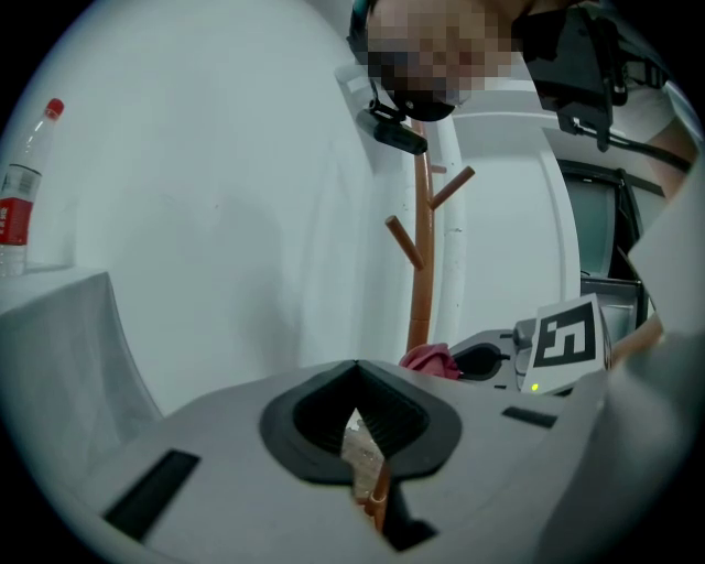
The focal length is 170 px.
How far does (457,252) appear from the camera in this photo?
537 millimetres

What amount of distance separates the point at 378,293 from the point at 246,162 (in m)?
0.812

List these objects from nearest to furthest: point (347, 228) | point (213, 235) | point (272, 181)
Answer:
1. point (213, 235)
2. point (272, 181)
3. point (347, 228)

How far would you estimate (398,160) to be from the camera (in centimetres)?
88.8

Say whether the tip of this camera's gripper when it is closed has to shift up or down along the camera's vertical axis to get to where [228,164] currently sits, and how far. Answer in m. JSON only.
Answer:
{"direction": "up", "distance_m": 0.342}

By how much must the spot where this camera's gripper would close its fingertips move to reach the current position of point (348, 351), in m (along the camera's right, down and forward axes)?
(-0.030, 0.329, 0.756)

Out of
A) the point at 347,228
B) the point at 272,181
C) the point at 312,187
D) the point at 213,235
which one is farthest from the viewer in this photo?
the point at 347,228

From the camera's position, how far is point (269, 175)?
0.403 metres

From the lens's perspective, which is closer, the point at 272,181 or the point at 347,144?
the point at 272,181

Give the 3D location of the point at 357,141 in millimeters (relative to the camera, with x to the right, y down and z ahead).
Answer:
(27, -789, 770)

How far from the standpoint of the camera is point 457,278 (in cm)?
55.4

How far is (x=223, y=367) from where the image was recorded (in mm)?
347

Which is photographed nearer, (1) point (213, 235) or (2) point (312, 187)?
(1) point (213, 235)

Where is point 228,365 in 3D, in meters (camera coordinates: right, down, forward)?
(-0.334, 0.225, 0.360)

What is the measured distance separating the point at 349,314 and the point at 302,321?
317 mm

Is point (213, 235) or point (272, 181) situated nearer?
point (213, 235)

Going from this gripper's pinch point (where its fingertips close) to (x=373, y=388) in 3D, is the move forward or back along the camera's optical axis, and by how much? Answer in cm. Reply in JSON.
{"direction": "back", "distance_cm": 2.4}

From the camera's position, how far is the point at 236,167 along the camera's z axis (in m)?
0.320

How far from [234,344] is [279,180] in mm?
489

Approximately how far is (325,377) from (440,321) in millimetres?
614

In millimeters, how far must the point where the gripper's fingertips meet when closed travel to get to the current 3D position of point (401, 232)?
136

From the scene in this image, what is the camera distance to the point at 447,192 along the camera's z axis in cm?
19.7

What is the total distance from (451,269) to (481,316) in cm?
29.2

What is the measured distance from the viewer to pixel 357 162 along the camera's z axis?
0.786 m

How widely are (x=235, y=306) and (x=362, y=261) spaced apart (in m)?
0.682

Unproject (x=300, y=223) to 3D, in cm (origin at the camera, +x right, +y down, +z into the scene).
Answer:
(-17.6, -19.8, 52.8)

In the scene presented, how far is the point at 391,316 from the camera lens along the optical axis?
87.0 centimetres
